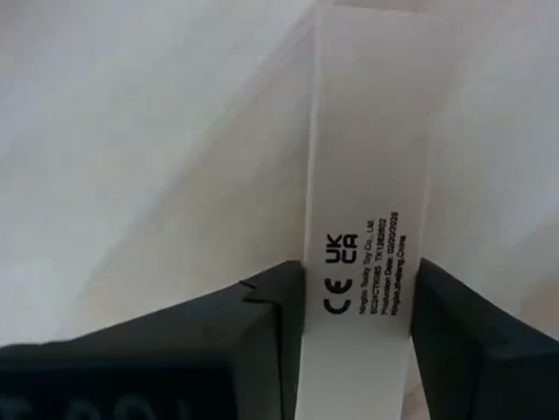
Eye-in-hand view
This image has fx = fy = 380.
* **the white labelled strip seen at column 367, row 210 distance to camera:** 103 millimeters.
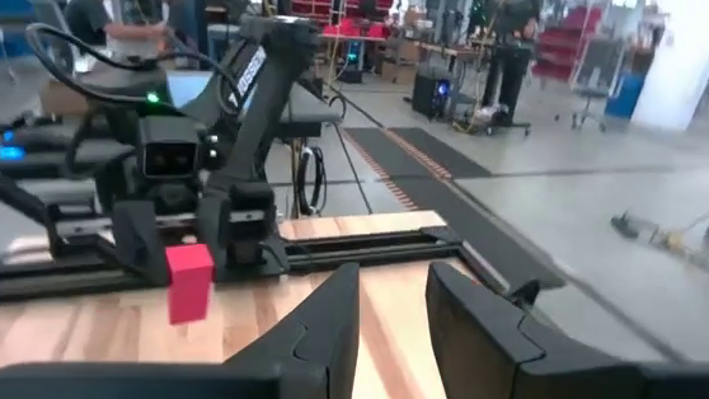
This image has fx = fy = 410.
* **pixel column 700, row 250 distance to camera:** 2649 millimeters.
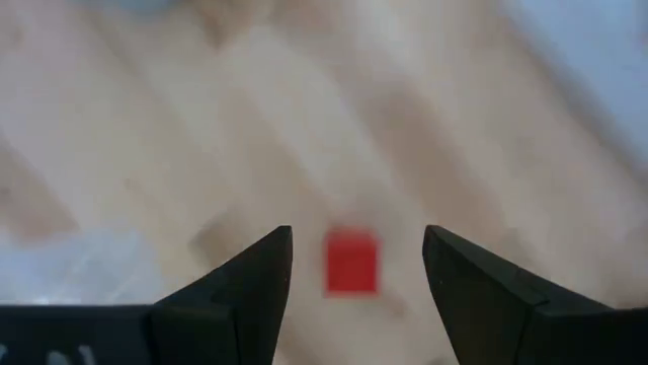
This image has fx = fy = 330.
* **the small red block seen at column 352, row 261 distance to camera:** 180 millimeters.
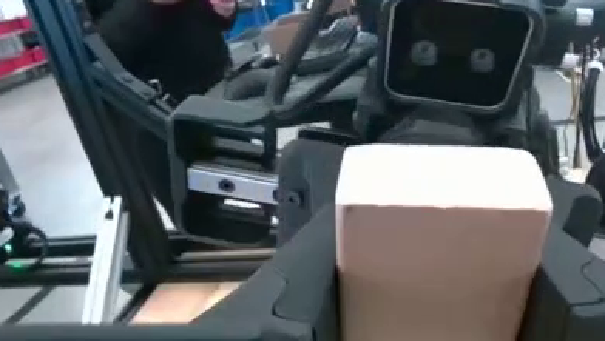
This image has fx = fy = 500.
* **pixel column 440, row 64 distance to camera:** 148 millimeters.
